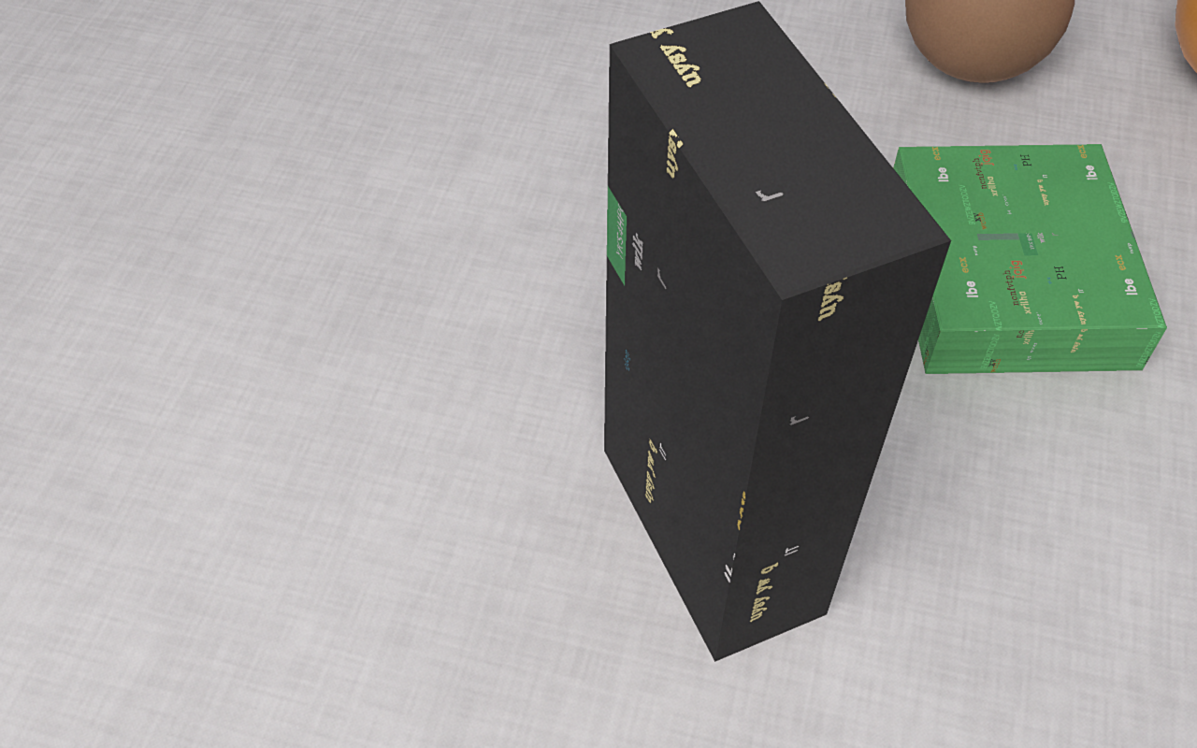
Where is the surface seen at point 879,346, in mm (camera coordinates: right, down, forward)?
(62, -6, 285)

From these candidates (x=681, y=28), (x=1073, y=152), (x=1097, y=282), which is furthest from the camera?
(x=1073, y=152)

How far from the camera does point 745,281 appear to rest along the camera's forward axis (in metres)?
0.269

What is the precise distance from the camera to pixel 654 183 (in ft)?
0.991

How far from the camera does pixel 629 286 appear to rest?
348 millimetres

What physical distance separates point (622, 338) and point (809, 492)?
7.5 cm

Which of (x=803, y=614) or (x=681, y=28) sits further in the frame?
(x=803, y=614)

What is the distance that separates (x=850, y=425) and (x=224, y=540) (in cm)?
21.6

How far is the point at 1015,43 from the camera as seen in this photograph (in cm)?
50.8

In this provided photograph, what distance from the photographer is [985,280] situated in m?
0.451

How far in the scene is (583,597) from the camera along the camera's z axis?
0.408 m

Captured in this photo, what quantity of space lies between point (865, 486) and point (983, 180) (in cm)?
18.6

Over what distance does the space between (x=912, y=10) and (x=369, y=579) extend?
31.3 centimetres

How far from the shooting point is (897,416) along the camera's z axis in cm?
44.9

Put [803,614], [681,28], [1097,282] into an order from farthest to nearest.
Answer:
[1097,282], [803,614], [681,28]

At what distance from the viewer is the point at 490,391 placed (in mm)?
455

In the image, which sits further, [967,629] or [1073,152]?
[1073,152]

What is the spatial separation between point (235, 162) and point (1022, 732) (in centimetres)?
35.9

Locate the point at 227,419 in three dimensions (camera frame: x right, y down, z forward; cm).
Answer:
(-12.8, 1.6, 44.7)

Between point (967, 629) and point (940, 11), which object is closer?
point (967, 629)

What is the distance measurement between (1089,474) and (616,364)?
171mm

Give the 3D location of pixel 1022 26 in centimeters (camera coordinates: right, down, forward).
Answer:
(16.5, -13.5, 50.3)

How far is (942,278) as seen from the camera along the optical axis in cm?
45.2
